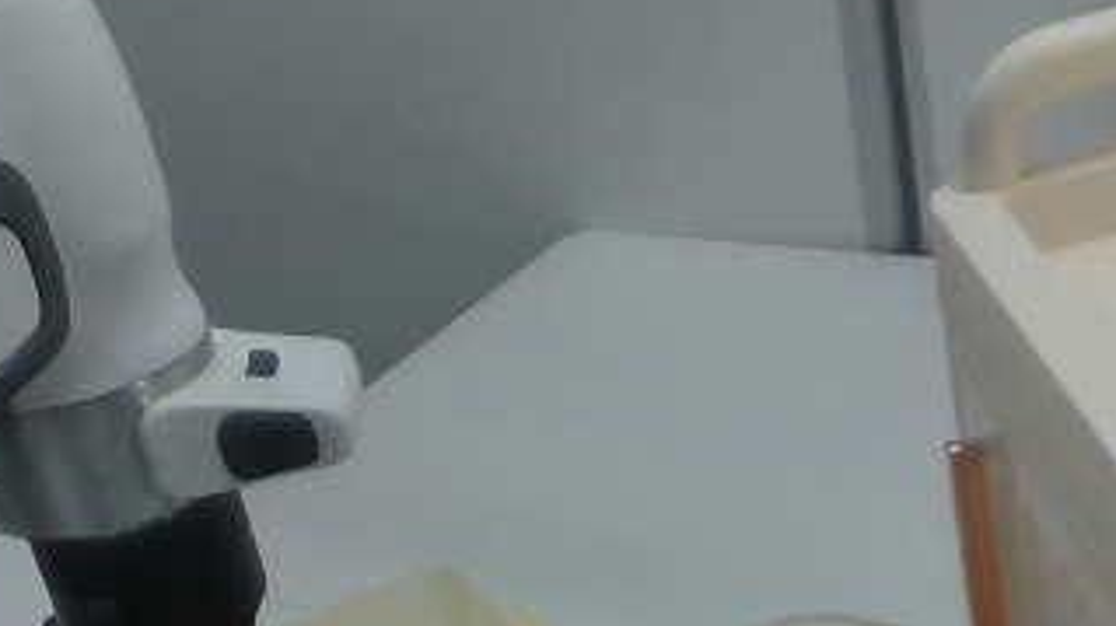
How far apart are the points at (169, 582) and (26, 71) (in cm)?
17.5
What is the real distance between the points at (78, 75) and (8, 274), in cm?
7.0
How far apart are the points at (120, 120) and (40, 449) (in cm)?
10.7
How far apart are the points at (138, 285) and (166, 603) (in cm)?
11.0
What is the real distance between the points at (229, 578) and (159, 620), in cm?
2.9
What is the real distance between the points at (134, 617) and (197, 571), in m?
0.03
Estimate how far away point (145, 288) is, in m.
0.68
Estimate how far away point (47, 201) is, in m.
0.64
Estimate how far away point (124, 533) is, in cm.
73.1
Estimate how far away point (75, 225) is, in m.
0.65
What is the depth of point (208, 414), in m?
0.69
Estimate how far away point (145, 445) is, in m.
0.69
